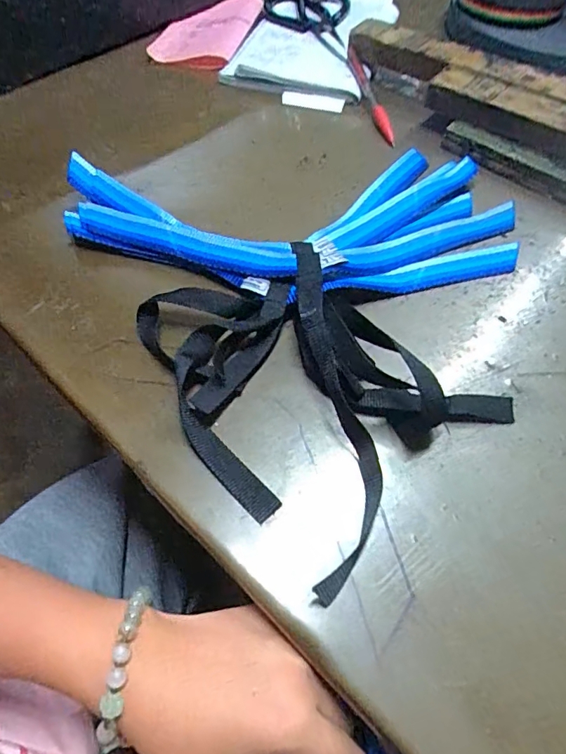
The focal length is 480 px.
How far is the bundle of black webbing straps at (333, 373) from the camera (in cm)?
29.7
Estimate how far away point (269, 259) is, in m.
0.36
